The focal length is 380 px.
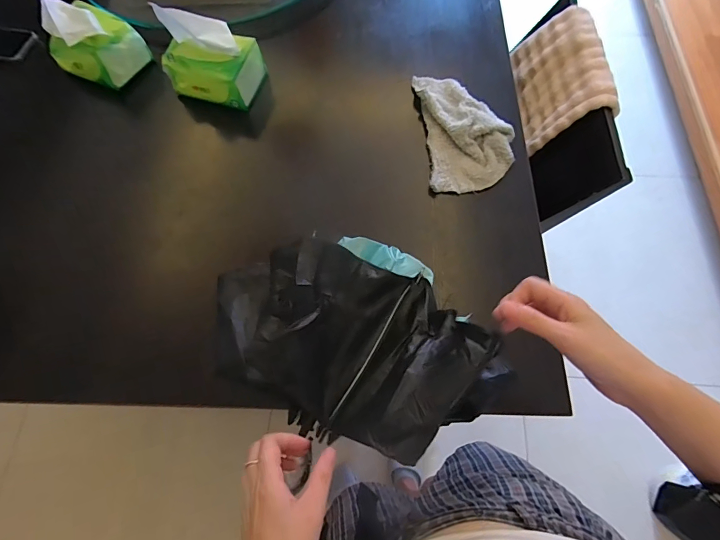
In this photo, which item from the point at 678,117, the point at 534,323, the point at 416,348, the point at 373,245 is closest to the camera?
the point at 534,323

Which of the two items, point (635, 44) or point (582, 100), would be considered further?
point (635, 44)

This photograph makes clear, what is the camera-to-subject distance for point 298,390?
397 millimetres

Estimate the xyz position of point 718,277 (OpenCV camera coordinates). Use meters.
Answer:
(1.276, 0.026, 1.352)

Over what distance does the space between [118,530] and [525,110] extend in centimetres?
182.2

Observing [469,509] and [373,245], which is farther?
[373,245]

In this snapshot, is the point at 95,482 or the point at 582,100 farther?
the point at 95,482

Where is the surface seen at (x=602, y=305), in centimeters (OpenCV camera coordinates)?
(96.9, 14.3, 151.8)

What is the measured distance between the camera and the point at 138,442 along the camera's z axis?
1457 mm

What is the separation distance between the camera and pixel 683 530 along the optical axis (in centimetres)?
26.2

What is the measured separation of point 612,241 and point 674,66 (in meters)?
0.96

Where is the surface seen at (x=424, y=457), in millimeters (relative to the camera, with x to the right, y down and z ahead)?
(209, 607, 1229)

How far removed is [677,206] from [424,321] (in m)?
1.63

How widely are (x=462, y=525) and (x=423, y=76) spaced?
25.86 inches

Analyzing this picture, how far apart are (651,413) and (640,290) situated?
1.44 meters

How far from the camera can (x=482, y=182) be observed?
57.5 cm

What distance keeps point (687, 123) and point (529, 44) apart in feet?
4.41

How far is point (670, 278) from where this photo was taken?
4.579 ft

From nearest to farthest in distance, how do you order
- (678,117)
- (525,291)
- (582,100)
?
1. (525,291)
2. (582,100)
3. (678,117)

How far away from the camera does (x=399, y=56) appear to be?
0.69m

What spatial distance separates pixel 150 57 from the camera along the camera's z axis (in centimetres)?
70.3

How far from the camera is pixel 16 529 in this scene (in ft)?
3.77

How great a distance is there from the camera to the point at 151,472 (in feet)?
4.82
